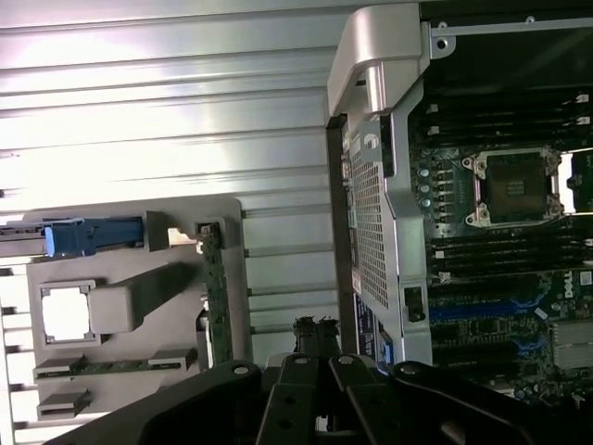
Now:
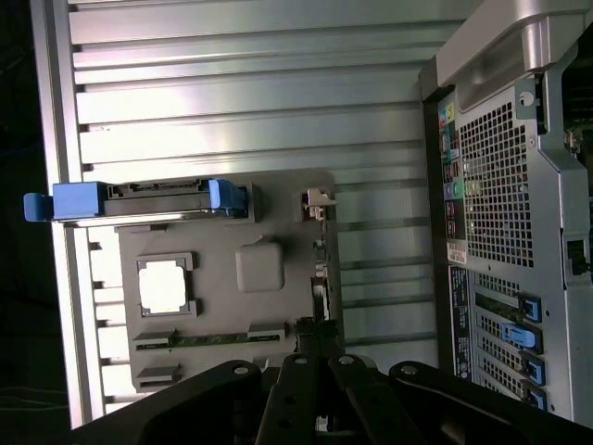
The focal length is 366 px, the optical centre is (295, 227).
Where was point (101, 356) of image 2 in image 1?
[10, 382]
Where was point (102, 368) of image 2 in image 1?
[11, 394]
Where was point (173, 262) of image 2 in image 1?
[77, 290]
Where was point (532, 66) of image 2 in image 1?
[374, 109]
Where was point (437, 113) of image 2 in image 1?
[341, 139]
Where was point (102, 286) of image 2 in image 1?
[14, 312]
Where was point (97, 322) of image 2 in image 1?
[7, 348]
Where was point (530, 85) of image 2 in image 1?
[376, 128]
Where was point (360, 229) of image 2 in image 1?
[271, 254]
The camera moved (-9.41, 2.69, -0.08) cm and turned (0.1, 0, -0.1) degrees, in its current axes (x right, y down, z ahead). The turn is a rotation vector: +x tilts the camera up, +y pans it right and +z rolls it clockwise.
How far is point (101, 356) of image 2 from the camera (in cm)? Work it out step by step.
Same point in image 1: (10, 382)
Lens distortion: small
With the camera's turn undone = (10, 382) rotated by (-0.1, 0, 0.1) degrees = (10, 382)
Shift in x = 10 − 101 = -91 px
Pixels from centre = 10 − 295 = -285 px
Depth = (focal length × move right − pixels from centre × move ahead) ÷ shift = (366 × (-9.41) − (-285) × (-0.08)) ÷ (-91) = (-3444.06 − 22.8) ÷ (-91) = -3466.86 ÷ (-91) = 38.1 cm
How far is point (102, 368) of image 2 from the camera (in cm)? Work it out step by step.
Same point in image 1: (11, 394)
Lens distortion: small
With the camera's turn undone = (11, 394) rotated by (-0.1, 0, 0.1) degrees = (10, 394)
Shift in x = 10 − 102 = -92 px
Pixels from centre = 10 − 295 = -285 px
Depth = (focal length × move right − pixels from centre × move ahead) ÷ shift = (366 × (-9.41) − (-285) × (-0.08)) ÷ (-92) = (-3444.06 − 22.8) ÷ (-92) = -3466.86 ÷ (-92) = 37.7 cm
